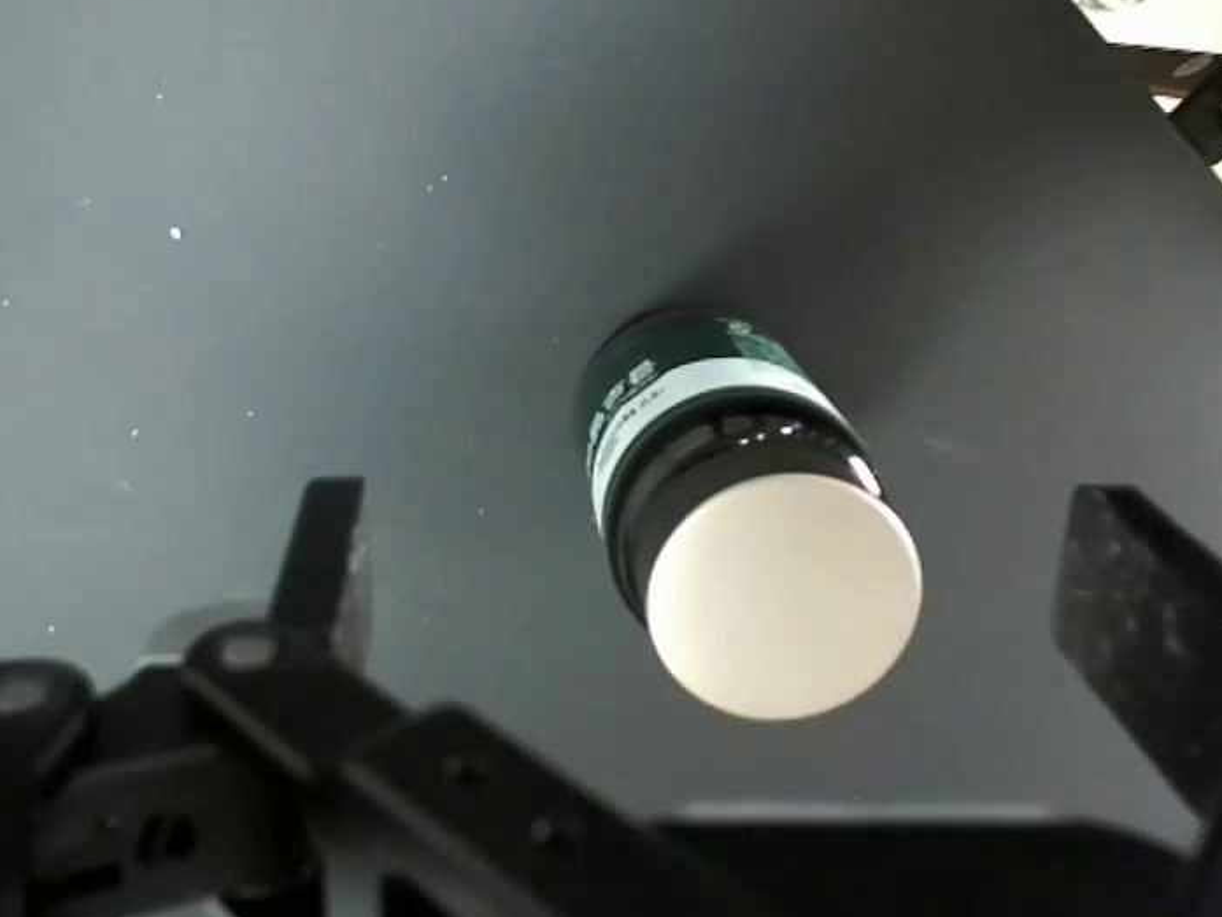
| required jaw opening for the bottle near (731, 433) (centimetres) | 6.2 |
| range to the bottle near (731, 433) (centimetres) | 27.5 |
